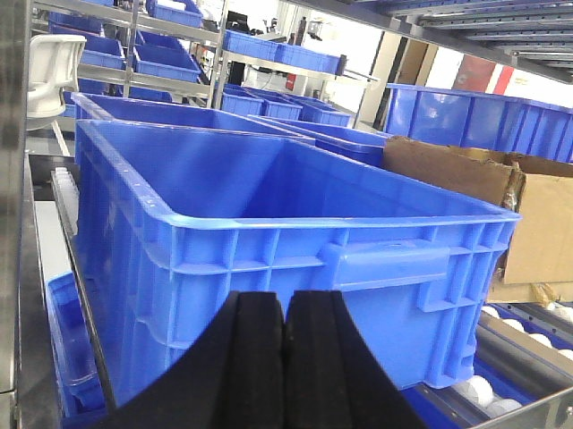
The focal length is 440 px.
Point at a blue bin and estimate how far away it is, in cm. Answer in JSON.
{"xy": [269, 179], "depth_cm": 72.1}
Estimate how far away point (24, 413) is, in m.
0.273
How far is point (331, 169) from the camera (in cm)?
61.1
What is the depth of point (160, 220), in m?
0.236
